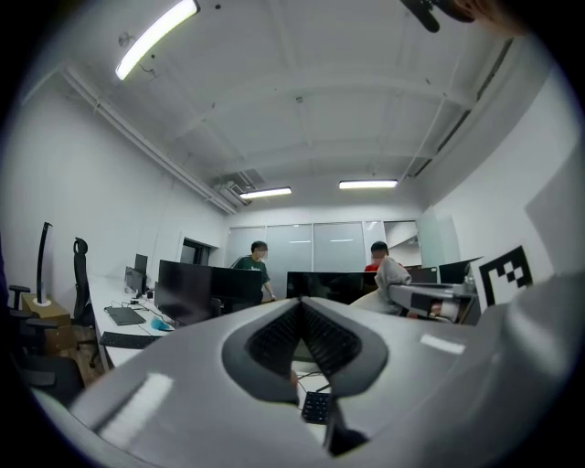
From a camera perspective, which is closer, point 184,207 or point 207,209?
point 184,207

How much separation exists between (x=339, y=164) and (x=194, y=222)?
364.1 centimetres

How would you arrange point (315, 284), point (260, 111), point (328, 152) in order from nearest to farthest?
point (315, 284)
point (260, 111)
point (328, 152)

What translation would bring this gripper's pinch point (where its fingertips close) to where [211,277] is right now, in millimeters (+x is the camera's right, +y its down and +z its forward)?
(-396, 159, 456)

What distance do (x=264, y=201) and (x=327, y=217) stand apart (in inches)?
68.73

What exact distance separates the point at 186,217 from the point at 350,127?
373.4 cm

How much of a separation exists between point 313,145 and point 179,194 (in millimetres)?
2974

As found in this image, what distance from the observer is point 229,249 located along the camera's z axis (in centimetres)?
345.8

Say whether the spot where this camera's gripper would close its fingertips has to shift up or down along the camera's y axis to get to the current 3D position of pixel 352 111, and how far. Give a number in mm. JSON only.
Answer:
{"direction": "up", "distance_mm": 2015}

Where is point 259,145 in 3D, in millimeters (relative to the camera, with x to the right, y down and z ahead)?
(-724, -1752, 2473)

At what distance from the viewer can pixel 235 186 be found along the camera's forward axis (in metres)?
2.98

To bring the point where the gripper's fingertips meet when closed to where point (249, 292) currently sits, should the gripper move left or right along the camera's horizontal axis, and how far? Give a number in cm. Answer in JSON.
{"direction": "left", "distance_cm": 36.5}

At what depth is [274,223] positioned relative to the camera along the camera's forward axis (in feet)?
11.13

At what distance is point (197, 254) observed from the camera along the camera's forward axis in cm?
314.9

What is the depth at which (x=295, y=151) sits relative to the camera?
256.7 cm

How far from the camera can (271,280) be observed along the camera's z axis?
2.98m

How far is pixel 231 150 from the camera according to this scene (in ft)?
8.20

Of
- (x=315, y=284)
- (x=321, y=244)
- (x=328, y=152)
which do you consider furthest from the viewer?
(x=321, y=244)

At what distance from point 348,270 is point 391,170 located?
2.71 metres

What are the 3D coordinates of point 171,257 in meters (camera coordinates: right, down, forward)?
(-2.422, 0.499, 2.138)

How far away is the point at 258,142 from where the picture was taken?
7.806 feet

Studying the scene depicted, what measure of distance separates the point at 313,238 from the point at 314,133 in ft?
7.03

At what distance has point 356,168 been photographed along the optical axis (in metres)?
3.03

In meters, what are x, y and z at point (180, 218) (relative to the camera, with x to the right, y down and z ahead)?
(-2.401, -0.275, 2.392)

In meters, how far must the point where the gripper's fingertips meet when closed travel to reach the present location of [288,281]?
0.43

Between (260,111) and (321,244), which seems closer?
(260,111)

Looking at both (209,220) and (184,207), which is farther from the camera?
(209,220)
